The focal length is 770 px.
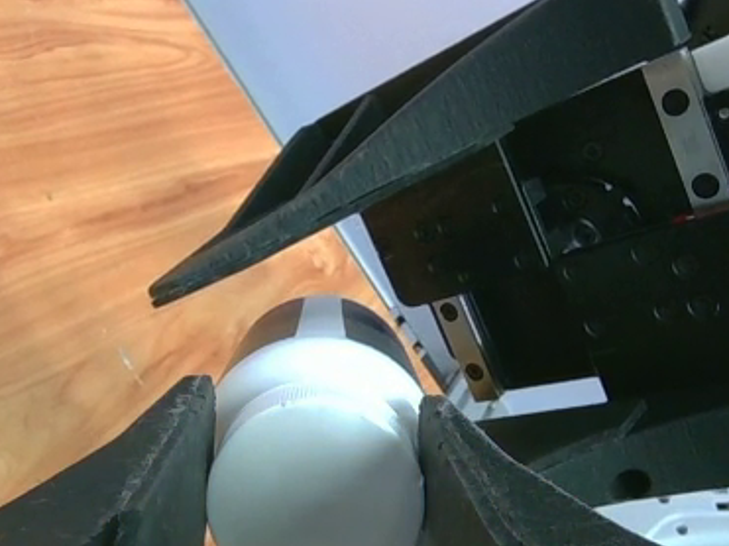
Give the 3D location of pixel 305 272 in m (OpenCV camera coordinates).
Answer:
(-0.047, 0.000, 0.606)

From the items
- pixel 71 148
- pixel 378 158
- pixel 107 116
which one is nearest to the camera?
pixel 378 158

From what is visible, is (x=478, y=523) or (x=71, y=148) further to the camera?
(x=71, y=148)

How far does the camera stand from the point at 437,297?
0.715 feet

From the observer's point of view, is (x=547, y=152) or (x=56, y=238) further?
(x=56, y=238)

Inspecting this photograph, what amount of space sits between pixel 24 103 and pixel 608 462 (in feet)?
1.334

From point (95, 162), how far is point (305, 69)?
319mm

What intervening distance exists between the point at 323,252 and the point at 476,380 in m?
0.424

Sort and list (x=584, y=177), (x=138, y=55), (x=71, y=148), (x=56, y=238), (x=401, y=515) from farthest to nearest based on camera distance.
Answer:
(x=138, y=55) → (x=71, y=148) → (x=56, y=238) → (x=584, y=177) → (x=401, y=515)

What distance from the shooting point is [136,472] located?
96mm

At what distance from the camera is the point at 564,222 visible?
0.643 ft

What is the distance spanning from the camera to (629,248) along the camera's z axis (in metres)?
0.183

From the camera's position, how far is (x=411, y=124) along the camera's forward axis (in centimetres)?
16.6

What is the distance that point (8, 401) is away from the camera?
1.138ft

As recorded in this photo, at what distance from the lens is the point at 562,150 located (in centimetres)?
19.2

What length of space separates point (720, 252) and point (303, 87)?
0.622m

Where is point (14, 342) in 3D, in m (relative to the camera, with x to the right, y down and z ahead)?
(-0.171, 0.034, 0.365)

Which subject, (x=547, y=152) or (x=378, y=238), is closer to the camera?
(x=547, y=152)

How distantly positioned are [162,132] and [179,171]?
33mm

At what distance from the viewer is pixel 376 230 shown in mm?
221

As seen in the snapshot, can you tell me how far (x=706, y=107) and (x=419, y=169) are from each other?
6.6 cm

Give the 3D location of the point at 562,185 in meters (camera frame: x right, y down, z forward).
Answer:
(0.049, -0.021, 0.194)

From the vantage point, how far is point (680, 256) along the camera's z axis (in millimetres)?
178
